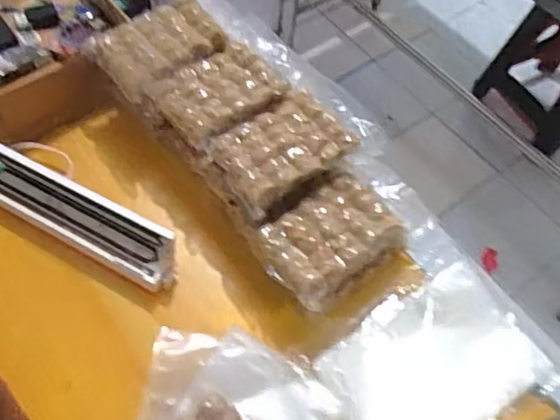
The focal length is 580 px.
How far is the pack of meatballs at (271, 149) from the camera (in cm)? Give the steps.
Edges: (234, 202), (335, 117)
True span ≈ 18.6 cm
Span in pixels = √((335 - 234)² + (202 - 117)²) = 132 px
Depth = focal length × true span / span in pixels = 580 × 18.6 / 132 = 81.7 cm
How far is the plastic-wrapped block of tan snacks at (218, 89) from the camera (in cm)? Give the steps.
Edges: (168, 123), (264, 60)
True span ≈ 17.1 cm
Span in pixels = √((264 - 168)² + (123 - 60)²) = 115 px
Depth = focal length × true span / span in pixels = 580 × 17.1 / 115 = 86.2 cm
